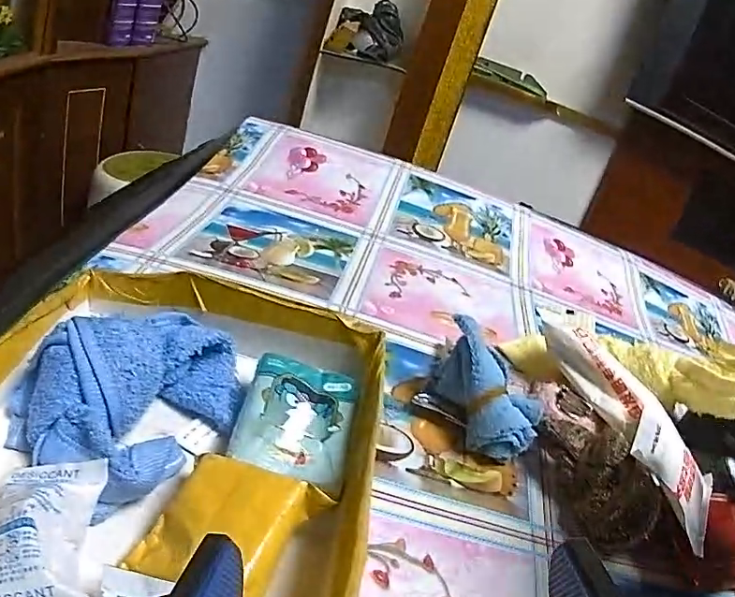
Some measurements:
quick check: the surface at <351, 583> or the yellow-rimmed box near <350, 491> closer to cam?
surface at <351, 583>
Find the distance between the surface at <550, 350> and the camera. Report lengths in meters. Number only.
0.352
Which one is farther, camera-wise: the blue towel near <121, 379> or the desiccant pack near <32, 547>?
blue towel
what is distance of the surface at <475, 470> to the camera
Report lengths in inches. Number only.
11.9
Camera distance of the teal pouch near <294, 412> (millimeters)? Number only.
271
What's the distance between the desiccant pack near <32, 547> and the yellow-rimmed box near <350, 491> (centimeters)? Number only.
12.7
